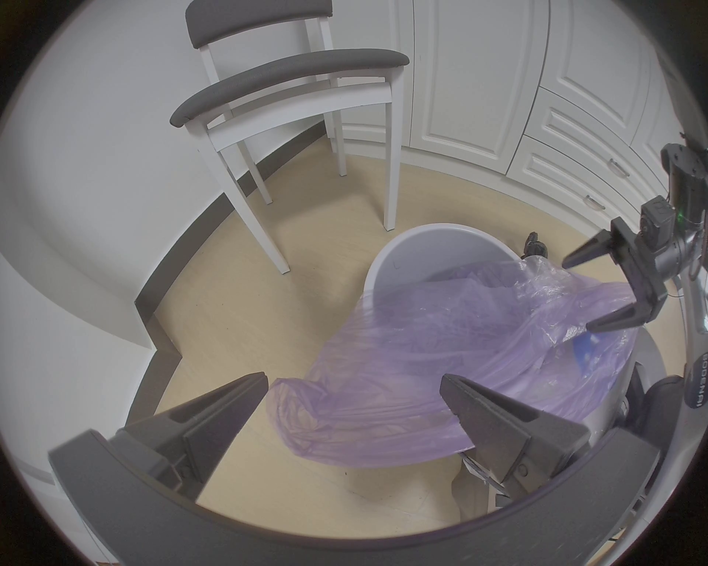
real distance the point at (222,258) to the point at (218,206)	26cm
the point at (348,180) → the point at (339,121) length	23cm
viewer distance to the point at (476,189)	64cm
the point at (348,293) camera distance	47cm
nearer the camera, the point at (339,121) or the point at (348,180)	the point at (339,121)
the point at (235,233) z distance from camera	63cm
